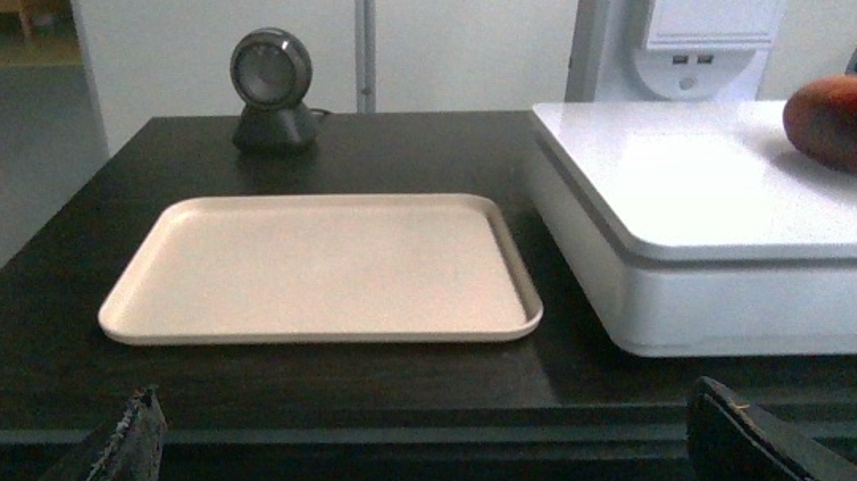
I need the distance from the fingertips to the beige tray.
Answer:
417 mm
